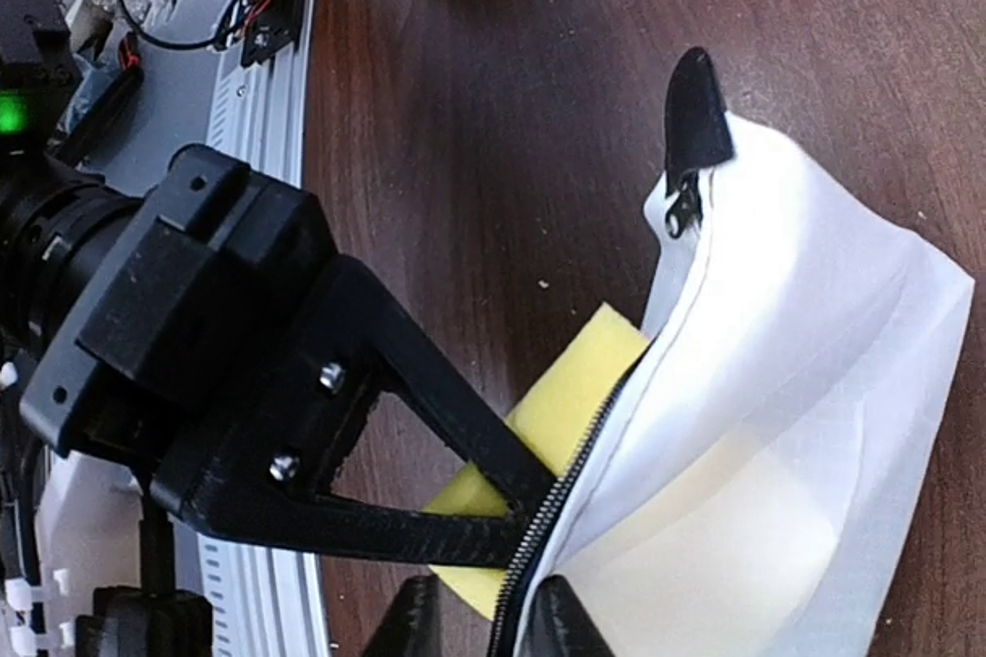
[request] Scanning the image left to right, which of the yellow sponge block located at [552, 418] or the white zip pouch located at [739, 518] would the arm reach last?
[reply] The white zip pouch
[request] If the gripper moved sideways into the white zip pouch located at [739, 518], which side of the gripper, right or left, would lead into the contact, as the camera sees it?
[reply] Right
